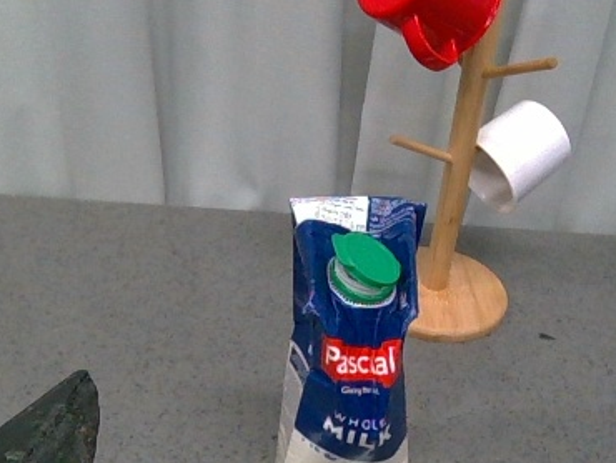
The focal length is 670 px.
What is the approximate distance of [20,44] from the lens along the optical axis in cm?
64.9

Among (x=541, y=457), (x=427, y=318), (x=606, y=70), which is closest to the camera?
(x=541, y=457)

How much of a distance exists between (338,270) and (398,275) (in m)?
0.03

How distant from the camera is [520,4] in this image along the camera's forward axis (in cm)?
60.2

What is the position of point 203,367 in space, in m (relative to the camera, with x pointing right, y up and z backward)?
(-0.080, -0.105, -0.508)

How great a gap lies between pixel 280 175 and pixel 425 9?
0.32 metres

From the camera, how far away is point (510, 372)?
0.52m

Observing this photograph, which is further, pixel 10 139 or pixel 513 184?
pixel 10 139

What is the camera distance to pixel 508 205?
545mm

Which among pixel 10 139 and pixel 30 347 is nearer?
pixel 30 347

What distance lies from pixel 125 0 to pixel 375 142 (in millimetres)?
268

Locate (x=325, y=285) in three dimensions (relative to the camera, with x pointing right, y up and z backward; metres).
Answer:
(0.008, -0.024, -0.291)

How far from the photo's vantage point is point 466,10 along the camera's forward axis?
1.394ft

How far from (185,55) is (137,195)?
16.2 cm

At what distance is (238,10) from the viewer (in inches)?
24.65

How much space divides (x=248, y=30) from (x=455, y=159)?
24.1cm

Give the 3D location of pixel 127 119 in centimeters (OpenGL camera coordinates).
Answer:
(-18.2, 11.3, -68.0)

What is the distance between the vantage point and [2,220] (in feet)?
2.23

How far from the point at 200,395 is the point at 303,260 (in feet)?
0.73

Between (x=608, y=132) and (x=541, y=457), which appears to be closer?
(x=541, y=457)

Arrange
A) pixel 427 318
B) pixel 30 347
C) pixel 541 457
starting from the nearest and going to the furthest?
pixel 541 457, pixel 30 347, pixel 427 318

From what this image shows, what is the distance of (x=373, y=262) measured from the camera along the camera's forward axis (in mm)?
292

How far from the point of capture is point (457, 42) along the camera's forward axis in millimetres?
438
